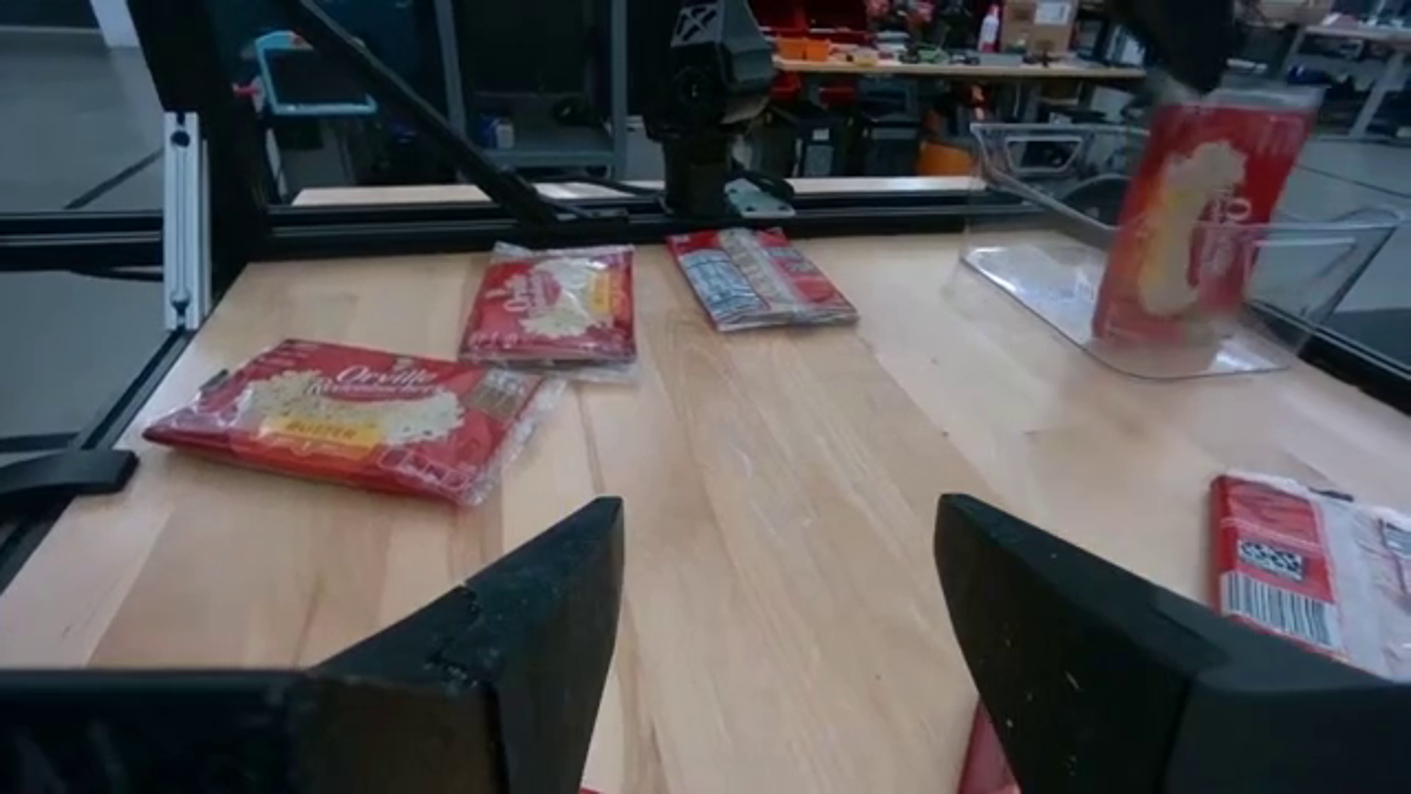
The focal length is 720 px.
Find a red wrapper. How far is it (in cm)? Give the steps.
Position in the image: (375, 420)
Edges: (199, 393), (523, 442)
Size in the image = sqrt((523 - 199)**2 + (442 - 393)**2) = 328 px
Actual size ~ 16.6 cm
Distance from the camera = focal length * actual size / size in the image = 720 * 16.6 / 328 = 36.4 cm
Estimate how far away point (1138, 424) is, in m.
0.404
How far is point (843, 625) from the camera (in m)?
0.273
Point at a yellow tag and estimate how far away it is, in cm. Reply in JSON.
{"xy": [292, 426], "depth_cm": 33.5}
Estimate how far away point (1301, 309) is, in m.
0.454
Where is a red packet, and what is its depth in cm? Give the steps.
Position in the image: (1226, 140)
Edges: (1158, 343), (1242, 92)
Size in the image = sqrt((1242 - 1158)**2 + (343 - 92)**2) = 265 px
Actual size ~ 14.7 cm
Distance from the camera = focal length * actual size / size in the image = 720 * 14.7 / 265 = 39.9 cm
